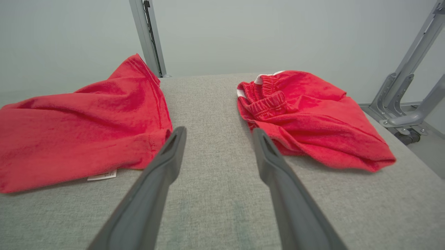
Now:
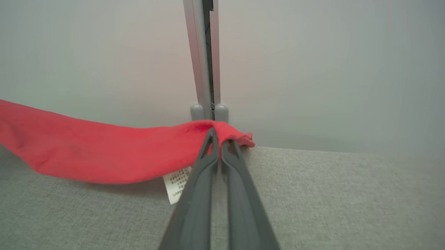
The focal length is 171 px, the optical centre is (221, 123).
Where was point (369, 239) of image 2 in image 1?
[226, 82]
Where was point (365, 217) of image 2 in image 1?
[227, 79]
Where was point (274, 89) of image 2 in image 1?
[203, 54]
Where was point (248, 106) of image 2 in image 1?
[189, 70]
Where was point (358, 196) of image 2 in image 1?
[228, 75]
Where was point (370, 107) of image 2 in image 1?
[267, 60]
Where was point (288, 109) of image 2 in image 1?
[216, 69]
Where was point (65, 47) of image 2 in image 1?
[40, 37]
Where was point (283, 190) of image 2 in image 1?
[192, 77]
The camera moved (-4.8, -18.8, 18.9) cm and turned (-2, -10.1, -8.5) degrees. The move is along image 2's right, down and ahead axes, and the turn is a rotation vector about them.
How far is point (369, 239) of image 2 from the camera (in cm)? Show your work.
In image 1: (226, 82)
Lens distortion: too large to triangulate
Estimated depth ≈ 14.1 cm
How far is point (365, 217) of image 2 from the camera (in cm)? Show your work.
In image 1: (227, 79)
Lens distortion: too large to triangulate
Estimated depth ≈ 15.7 cm
